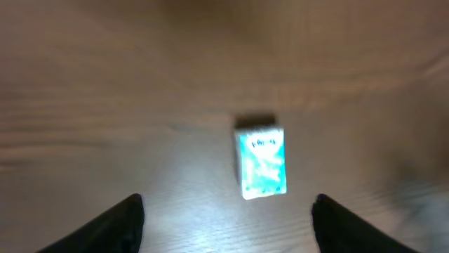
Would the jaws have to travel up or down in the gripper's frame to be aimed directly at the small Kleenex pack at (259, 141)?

Down

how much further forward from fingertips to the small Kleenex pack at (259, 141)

Around 14.3 centimeters

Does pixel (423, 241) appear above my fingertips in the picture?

No

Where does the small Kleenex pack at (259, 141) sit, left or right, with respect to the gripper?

Right

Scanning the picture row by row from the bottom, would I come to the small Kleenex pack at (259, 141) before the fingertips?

No

